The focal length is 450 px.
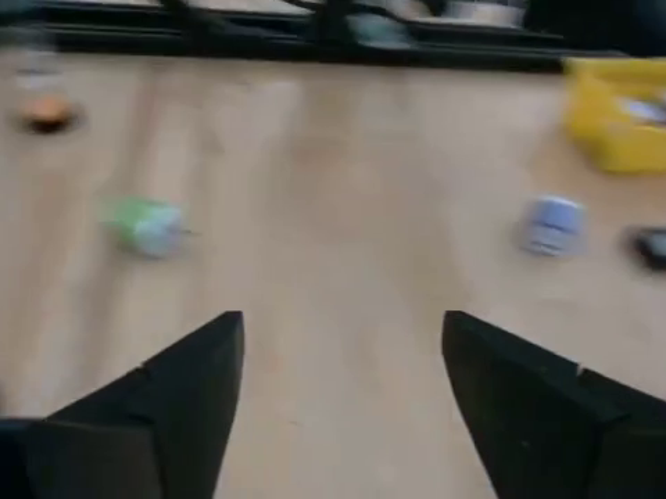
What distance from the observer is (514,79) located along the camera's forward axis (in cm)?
52.3

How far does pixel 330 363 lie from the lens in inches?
10.60

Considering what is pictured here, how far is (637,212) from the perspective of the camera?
0.401 meters

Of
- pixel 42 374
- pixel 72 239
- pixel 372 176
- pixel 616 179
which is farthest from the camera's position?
pixel 616 179

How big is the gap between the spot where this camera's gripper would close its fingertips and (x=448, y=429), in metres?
0.178

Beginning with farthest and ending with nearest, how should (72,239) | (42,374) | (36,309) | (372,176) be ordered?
(372,176) > (72,239) > (36,309) > (42,374)

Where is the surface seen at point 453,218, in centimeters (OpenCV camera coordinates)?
(9.4, -2.5, 36.5)

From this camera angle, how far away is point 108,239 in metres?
0.303

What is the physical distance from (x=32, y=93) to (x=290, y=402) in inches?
12.85

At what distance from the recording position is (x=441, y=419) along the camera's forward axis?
258 millimetres

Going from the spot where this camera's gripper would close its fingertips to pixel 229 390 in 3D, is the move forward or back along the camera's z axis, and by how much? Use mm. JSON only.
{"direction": "back", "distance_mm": 19}

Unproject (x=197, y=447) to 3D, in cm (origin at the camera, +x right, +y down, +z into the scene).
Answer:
(-2.3, 3.3, 7.3)

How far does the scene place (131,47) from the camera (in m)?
0.455

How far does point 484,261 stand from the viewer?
340 mm

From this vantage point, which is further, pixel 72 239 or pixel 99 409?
pixel 72 239

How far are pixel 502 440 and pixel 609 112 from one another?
0.422 metres

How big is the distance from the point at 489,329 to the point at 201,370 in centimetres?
5.8

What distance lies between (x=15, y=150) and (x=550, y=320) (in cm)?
42.5

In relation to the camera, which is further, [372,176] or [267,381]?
[372,176]

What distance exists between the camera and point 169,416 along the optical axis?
6.1cm

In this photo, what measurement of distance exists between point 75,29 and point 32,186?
0.220 meters

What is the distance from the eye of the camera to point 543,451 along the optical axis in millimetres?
72

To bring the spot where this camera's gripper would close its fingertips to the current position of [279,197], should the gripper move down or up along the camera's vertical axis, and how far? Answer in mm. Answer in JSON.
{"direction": "up", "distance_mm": 60}

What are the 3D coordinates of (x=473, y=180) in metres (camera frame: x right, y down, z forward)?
(0.120, -0.059, 0.397)

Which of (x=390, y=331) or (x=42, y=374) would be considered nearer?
(x=42, y=374)

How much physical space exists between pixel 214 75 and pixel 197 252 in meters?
0.234

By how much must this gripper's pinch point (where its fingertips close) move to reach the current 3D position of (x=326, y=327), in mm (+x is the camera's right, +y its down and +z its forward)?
(-6, 31, 175)
